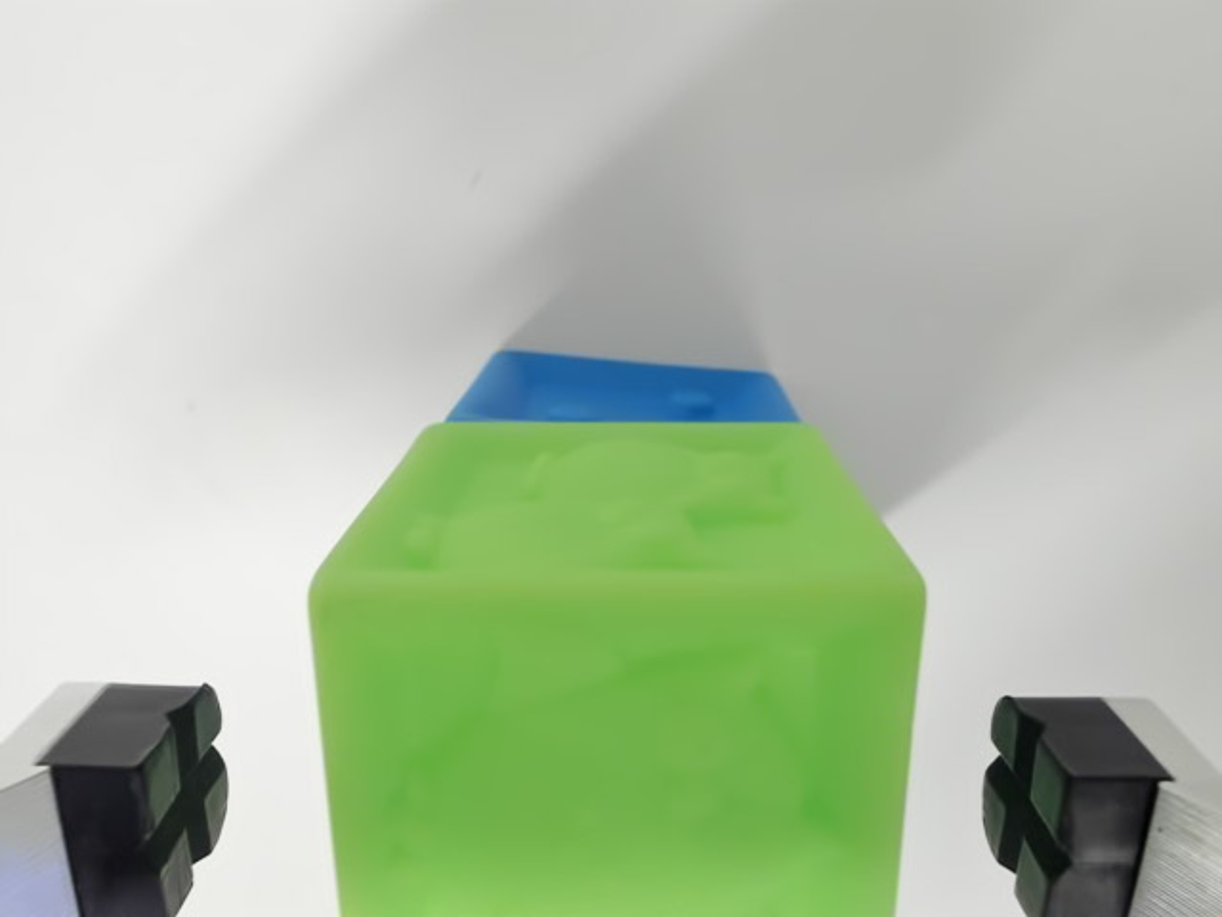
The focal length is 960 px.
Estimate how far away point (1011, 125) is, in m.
0.17
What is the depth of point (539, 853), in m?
0.09
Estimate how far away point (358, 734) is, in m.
0.09
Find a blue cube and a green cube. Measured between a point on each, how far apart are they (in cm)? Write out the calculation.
Blue cube: pixel (520, 386), depth ≈ 16.5 cm
Green cube: pixel (617, 650), depth ≈ 8.5 cm
Difference in the image plane ≈ 3.4 cm
Depth difference = 16.5 − 8.5 = 8.0 cm
Straight-line distance = √(difference in the image plane² + depth difference²) = √(3.4² + 8.0²) = 8.7 cm
